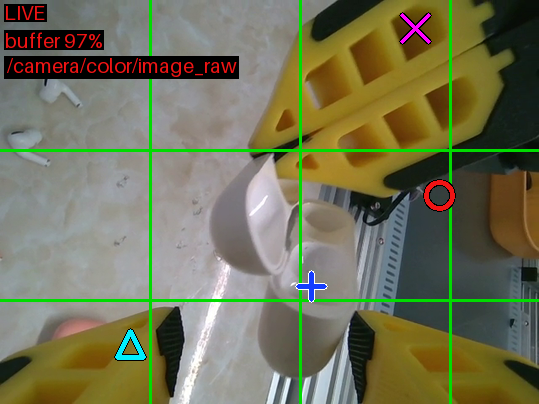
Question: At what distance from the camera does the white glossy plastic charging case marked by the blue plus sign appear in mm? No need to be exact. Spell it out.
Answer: Eighty-nine millimetres.

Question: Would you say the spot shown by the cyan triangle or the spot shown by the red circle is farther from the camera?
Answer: The spot shown by the red circle.

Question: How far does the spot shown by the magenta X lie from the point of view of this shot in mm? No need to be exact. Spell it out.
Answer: Eighty-one millimetres.

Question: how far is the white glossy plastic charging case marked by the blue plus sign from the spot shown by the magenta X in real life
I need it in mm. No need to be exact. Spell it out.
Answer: Seventy millimetres.

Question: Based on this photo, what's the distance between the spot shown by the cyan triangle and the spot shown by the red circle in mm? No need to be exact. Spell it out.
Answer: Five hundred ninety-four millimetres.

